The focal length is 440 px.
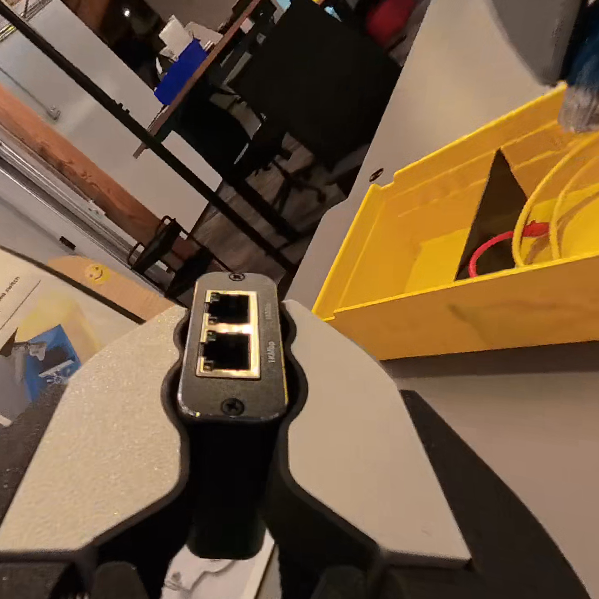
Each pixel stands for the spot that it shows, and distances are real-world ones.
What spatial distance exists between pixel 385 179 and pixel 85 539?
0.901m

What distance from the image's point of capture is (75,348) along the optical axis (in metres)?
0.387

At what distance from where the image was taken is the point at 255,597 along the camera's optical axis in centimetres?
39.8

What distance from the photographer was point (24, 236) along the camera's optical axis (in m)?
3.685

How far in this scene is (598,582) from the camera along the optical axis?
264 millimetres

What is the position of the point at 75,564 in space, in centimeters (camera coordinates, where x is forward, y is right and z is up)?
(5.4, -3.2, -3.7)

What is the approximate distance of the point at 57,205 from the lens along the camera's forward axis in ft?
14.550

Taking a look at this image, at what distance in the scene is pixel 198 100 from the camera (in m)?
2.398

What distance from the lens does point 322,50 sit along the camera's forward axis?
1508 millimetres

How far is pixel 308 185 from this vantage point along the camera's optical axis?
10.266 feet

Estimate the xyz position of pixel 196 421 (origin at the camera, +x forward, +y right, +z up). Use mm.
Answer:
(78, -20, -23)

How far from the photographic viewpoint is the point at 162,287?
4.749m

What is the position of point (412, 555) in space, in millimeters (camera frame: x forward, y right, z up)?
(63, 16, -37)
